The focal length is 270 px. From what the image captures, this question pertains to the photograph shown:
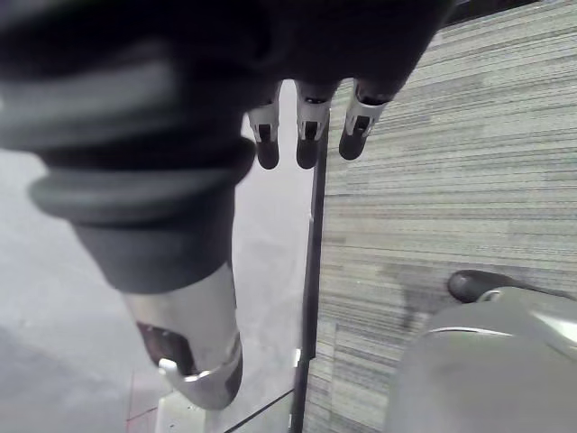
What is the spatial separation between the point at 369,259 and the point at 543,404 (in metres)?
0.518

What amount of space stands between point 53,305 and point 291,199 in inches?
17.52

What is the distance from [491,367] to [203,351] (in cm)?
19.2

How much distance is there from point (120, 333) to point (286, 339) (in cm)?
36.4

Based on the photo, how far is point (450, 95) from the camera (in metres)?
0.616

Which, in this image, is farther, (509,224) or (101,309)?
(509,224)

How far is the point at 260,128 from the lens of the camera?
133 millimetres

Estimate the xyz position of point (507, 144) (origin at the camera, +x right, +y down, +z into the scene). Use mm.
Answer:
(451, -161, 539)

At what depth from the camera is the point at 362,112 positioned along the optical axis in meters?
0.125

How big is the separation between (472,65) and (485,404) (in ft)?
2.291

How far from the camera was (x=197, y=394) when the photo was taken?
0.266 ft

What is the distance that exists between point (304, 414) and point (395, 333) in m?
0.302

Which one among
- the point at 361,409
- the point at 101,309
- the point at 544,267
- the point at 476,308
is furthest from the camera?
the point at 361,409

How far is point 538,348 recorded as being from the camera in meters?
0.218

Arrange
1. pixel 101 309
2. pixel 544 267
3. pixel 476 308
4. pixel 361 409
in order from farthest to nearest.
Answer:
pixel 361 409, pixel 544 267, pixel 101 309, pixel 476 308

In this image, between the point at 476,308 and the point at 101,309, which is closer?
the point at 476,308

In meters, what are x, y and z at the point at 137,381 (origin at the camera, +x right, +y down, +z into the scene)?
(-0.179, 0.195, 0.343)

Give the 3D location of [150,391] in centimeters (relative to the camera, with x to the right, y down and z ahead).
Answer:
(-16.9, 21.6, 35.6)

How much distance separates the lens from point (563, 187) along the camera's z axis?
0.479 m

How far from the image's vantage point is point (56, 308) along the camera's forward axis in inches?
10.87

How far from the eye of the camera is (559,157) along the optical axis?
1.603 feet

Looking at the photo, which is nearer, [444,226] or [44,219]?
[44,219]

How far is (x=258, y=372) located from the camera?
0.528 metres
